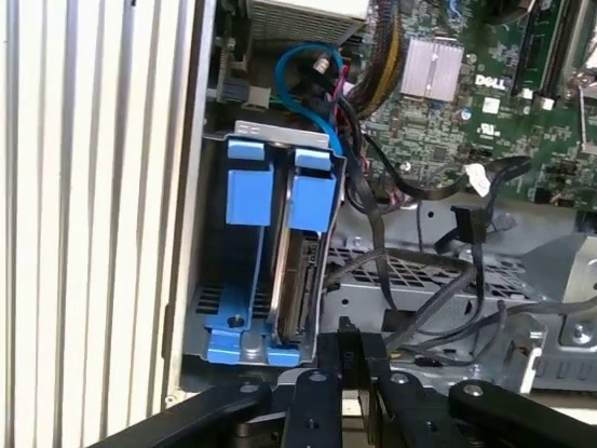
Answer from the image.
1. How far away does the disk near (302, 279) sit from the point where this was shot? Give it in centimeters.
Maybe 22 centimeters.
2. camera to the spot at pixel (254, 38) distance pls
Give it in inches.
Its depth is about 10 inches.
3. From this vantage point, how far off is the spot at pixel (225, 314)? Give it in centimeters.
I'd say 26 centimeters.
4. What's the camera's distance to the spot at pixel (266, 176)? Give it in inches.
The spot at pixel (266, 176) sits about 8 inches away.
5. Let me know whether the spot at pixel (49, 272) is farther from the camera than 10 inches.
yes
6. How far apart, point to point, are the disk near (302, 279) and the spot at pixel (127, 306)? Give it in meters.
The distance is about 0.22 meters.
